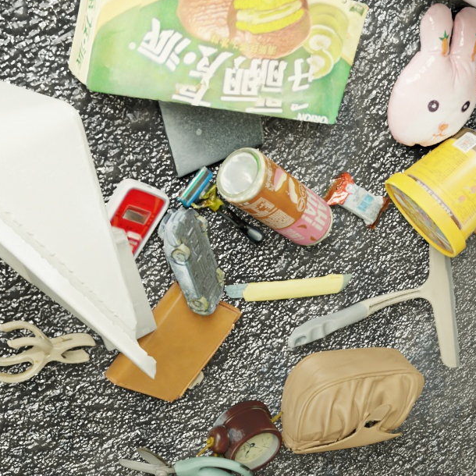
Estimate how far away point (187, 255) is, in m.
0.716
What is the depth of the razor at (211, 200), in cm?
74.5
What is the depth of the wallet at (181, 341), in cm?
79.6
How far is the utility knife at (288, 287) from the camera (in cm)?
85.7
